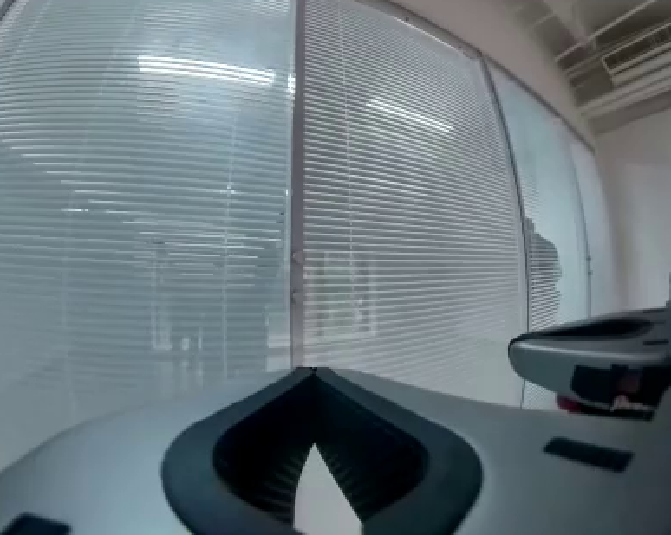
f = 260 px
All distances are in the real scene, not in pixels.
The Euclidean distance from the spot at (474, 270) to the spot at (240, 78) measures 96.3 centimeters.
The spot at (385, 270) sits 72.3 centimeters from the camera.
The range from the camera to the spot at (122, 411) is 43.0 centimeters.
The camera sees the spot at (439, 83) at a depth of 91.1 centimeters.
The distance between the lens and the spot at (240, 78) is 57.3 centimeters.
